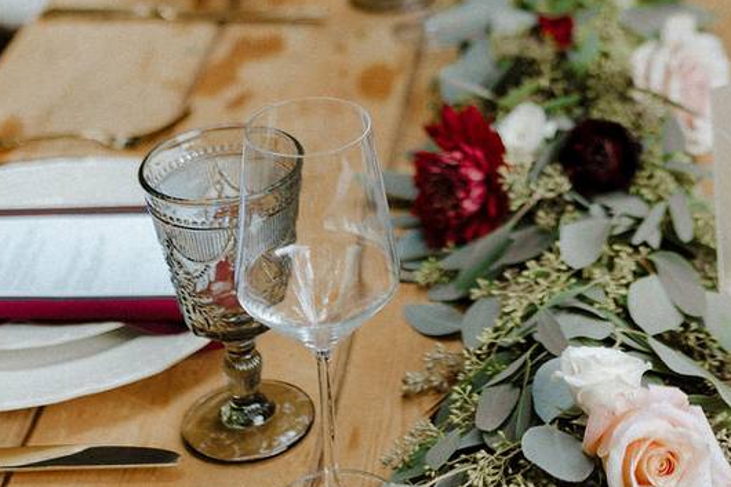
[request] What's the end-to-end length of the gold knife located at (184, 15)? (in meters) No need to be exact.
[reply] 0.2 metres or so.
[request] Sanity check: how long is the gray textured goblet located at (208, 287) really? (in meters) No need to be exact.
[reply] About 0.2 metres, I think.
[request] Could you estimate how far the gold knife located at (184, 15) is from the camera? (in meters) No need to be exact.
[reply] About 1.6 metres.
